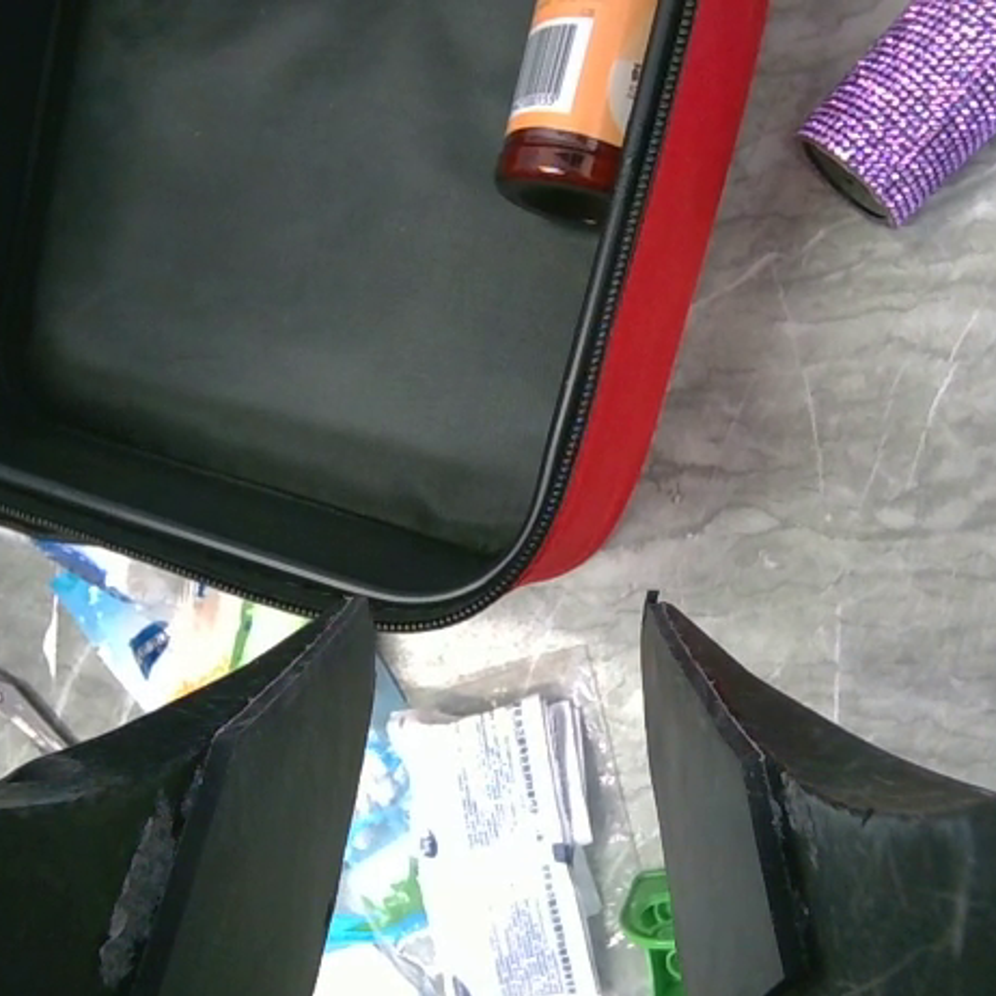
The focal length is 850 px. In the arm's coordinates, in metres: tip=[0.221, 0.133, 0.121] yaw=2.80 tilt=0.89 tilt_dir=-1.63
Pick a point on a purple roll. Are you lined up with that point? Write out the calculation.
Purple roll: pixel (953, 65)
Where the gripper would land if lowered vertically: (645, 564)
Gap right in the picture ~ 0.079 m
Gap up in the picture ~ 0.120 m
Picture right, in the arm's axes = (cos(yaw), sin(yaw)) = (cos(2.80), sin(2.80)) = (-0.942, 0.335)
Picture up, in the arm's axes = (-sin(yaw), cos(yaw)) = (-0.335, -0.942)
Move = gap right * picture right + gap up * picture up = 0.079 * (-0.942, 0.335) + 0.120 * (-0.335, -0.942) = (-0.115, -0.087) m
Goal = tip + move = (0.221, 0.133) + (-0.115, -0.087) = (0.106, 0.046) m
Length of the move = sqrt((-0.115)**2 + (-0.087)**2) = 0.144 m
Lined up (within 0.02 m)? 0.144 >= 0.02, so no
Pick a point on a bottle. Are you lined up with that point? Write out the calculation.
Bottle: pixel (585, 54)
Where the gripper would land if lowered vertically: (645, 564)
Gap right in the picture ~ -0.003 m
Gap up in the picture ~ 0.126 m
Picture right, in the arm's axes = (cos(yaw), sin(yaw)) = (cos(2.80), sin(2.80)) = (-0.942, 0.335)
Picture up, in the arm's axes = (-sin(yaw), cos(yaw)) = (-0.335, -0.942)
Move = gap right * picture right + gap up * picture up = -0.003 * (-0.942, 0.335) + 0.126 * (-0.335, -0.942) = (-0.039, -0.120) m
Goal = tip + move = (0.221, 0.133) + (-0.039, -0.120) = (0.182, 0.013) m
Length of the move = sqrt((-0.039)**2 + (-0.120)**2) = 0.126 m
Lined up (within 0.02 m)? 0.126 >= 0.02, so no
